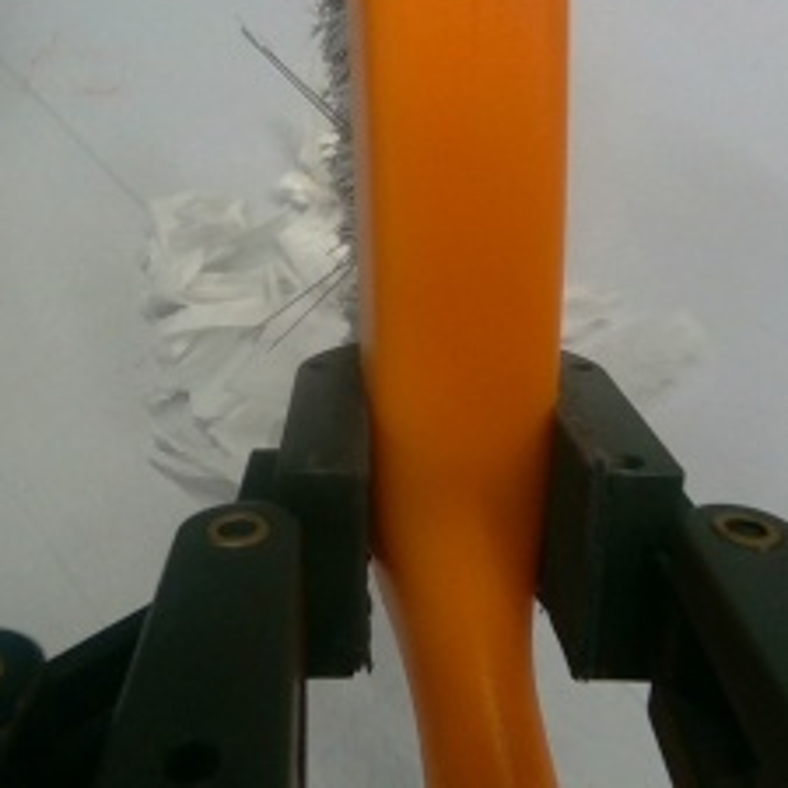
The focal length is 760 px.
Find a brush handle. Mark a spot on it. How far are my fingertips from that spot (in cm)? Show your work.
Where the fingertips would meet: at (437, 411), depth ≈ 11.2 cm
Brush handle: at (457, 8), depth ≈ 7.7 cm
Ahead = object depth − fingertip depth = 7.7 − 11.2 = -3.5 cm
Right of the fingertips ≈ -0.1 cm
Down from the fingertips ≈ -4.3 cm
Distance = √(ahead² + right² + down²) = √((-3.5)² + (-0.1)² + (-4.3)²) = 5.5 cm
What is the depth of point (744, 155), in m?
0.26
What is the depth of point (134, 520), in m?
0.22
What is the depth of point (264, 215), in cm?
26.7
